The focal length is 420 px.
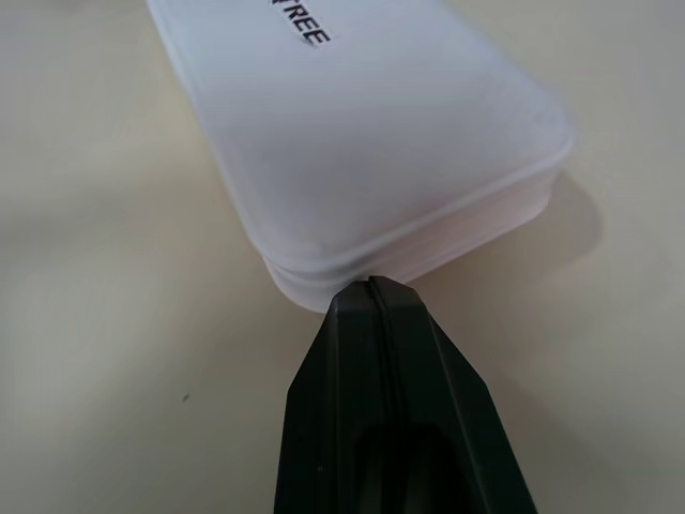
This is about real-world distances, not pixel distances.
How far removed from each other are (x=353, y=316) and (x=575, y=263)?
7.3 centimetres

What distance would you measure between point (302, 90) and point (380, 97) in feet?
0.067

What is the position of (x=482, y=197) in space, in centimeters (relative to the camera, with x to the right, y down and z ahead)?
(3.1, -1.2, 8.9)

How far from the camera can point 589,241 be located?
113 millimetres

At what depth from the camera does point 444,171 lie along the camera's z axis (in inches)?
3.57

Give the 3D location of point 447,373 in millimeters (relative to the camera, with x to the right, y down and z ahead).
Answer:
(17, 18, 64)

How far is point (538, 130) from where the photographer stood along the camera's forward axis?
0.094 meters

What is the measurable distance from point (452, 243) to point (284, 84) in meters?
0.060

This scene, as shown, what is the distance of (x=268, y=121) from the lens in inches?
4.08

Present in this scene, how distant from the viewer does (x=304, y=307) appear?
96 millimetres

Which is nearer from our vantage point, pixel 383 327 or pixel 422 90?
pixel 383 327

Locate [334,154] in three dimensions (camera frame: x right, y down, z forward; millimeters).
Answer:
(-1, -23, 96)

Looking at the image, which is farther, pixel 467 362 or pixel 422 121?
pixel 422 121

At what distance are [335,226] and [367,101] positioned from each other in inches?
1.52

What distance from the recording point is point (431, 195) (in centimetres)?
8.8

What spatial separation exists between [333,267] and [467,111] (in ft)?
0.166

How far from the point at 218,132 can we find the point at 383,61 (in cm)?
4.8

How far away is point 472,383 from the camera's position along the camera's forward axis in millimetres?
64

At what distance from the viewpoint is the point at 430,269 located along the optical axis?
0.345 ft

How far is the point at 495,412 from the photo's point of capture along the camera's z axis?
61 mm

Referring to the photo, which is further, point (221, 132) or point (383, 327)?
point (221, 132)
